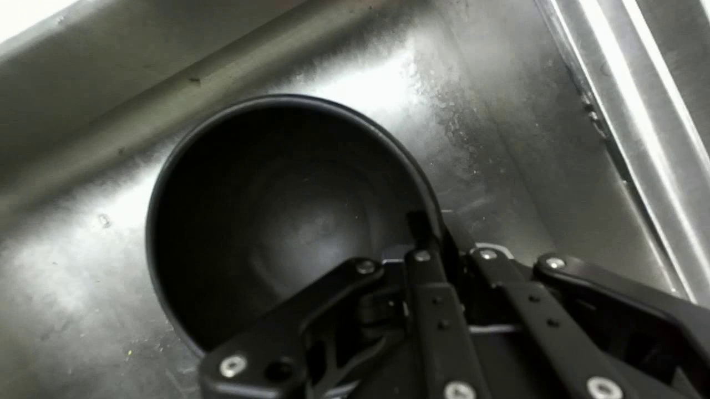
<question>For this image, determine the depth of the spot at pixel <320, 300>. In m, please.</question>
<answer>0.107 meters from the camera.</answer>
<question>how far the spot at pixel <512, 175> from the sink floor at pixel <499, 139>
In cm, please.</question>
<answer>Roughly 2.6 centimeters in a straight line.</answer>
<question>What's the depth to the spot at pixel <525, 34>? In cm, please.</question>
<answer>Approximately 18.3 centimeters.</answer>
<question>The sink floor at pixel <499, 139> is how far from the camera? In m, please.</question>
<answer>About 0.271 meters.</answer>
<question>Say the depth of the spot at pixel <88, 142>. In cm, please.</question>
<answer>26.8 centimeters, roughly.</answer>
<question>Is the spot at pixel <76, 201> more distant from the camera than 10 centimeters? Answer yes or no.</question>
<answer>yes</answer>
